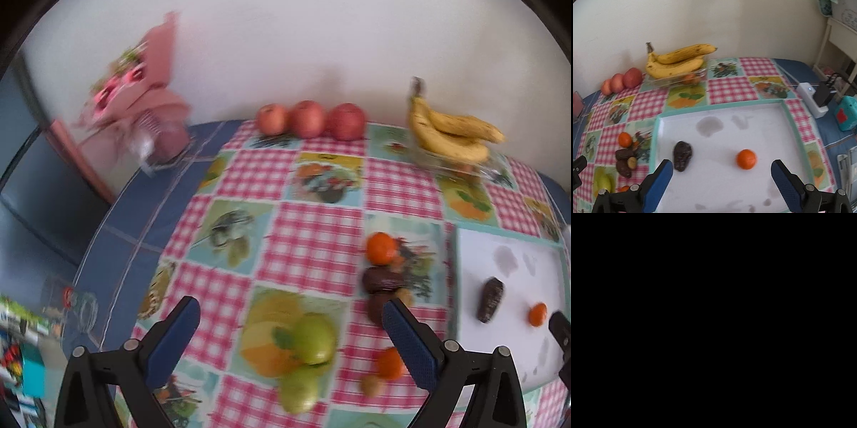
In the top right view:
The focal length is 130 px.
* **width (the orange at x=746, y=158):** 1.5 inches
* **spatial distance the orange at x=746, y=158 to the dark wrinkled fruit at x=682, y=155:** 4.4 inches
